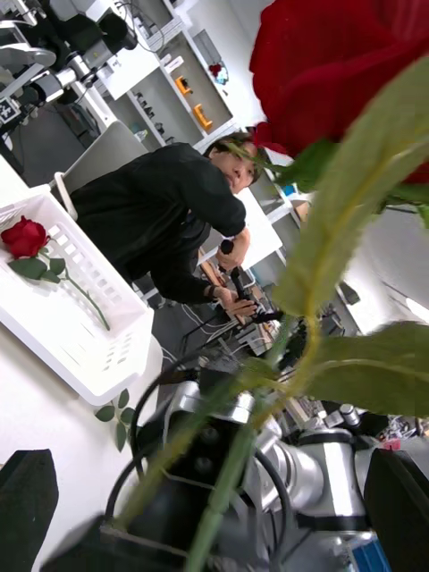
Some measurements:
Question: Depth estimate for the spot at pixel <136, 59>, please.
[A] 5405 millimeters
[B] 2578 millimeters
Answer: B

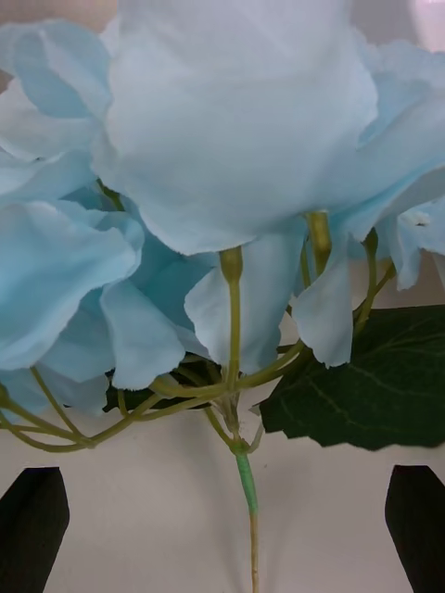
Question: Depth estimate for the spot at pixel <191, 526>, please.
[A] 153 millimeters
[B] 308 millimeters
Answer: A

